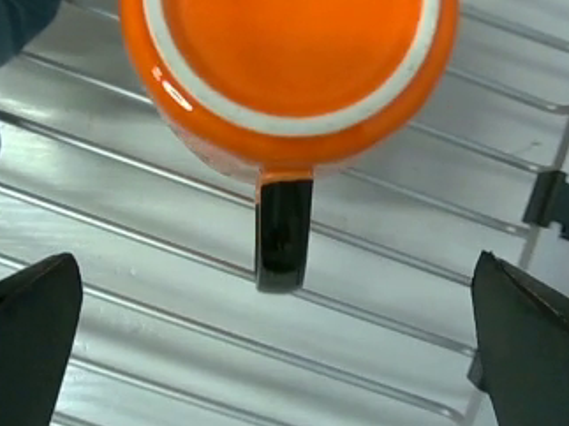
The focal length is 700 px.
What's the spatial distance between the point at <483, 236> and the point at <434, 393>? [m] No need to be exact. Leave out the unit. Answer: 0.07
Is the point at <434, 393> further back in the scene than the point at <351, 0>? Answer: Yes
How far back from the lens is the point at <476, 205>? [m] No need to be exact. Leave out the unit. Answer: 0.30
